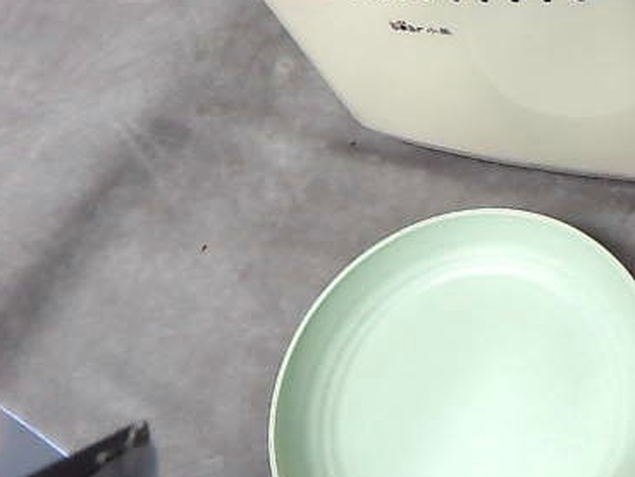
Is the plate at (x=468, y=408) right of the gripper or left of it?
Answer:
right
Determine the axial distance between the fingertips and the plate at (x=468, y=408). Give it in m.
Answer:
0.224
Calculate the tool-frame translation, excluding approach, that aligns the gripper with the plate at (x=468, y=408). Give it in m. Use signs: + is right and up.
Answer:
[0.020, -0.121]
